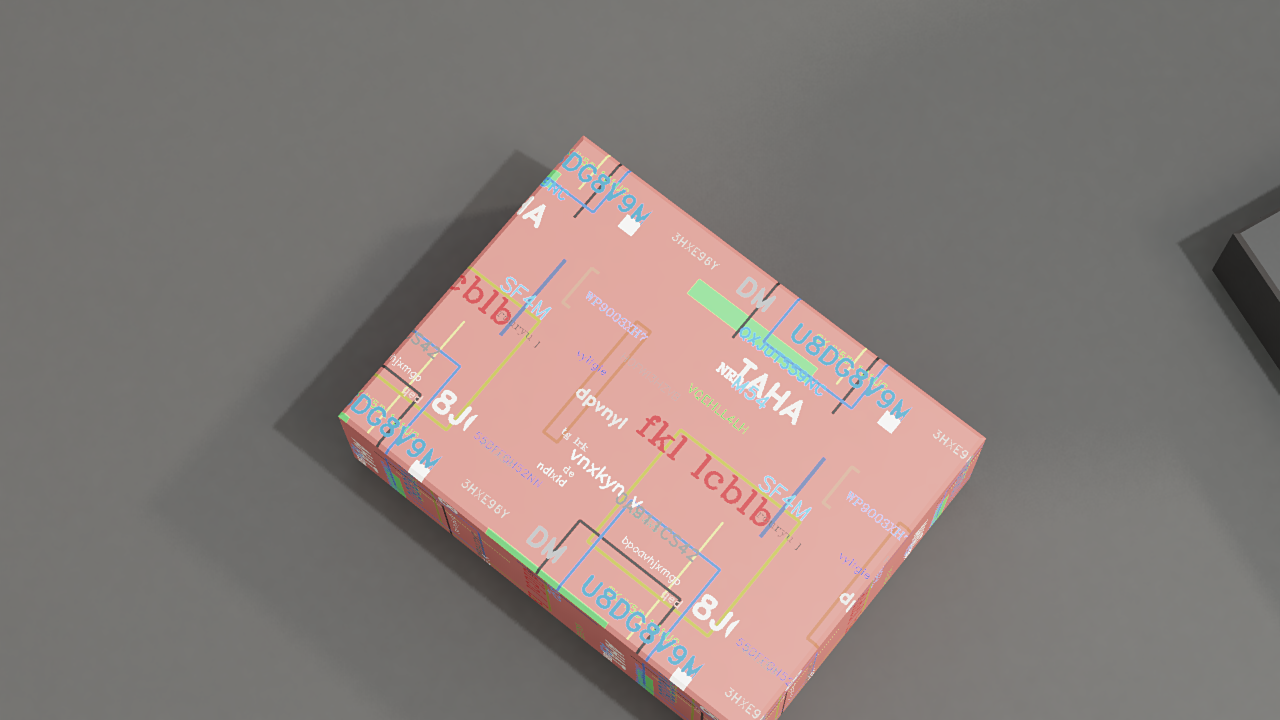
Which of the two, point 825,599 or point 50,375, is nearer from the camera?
point 825,599

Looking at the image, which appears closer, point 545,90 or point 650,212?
point 650,212

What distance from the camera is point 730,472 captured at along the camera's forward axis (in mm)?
461

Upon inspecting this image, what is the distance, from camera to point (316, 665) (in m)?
0.48

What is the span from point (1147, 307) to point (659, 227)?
0.305ft

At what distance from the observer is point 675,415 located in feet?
1.52

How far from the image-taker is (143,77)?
51.4 centimetres

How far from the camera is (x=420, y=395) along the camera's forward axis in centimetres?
46.6

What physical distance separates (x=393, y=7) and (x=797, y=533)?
134mm

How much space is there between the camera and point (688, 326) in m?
0.47

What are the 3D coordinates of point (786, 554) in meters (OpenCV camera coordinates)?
(0.024, 0.032, 0.457)

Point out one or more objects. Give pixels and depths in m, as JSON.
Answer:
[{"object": "box", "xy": [660, 443], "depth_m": 0.463}]

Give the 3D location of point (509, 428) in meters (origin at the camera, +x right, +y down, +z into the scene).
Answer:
(-0.022, 0.012, 0.464)

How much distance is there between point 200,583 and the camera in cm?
48.5

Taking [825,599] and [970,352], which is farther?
[970,352]

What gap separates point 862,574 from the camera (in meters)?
0.46

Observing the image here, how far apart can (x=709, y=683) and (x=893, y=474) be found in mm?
47

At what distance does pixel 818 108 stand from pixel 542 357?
0.265ft
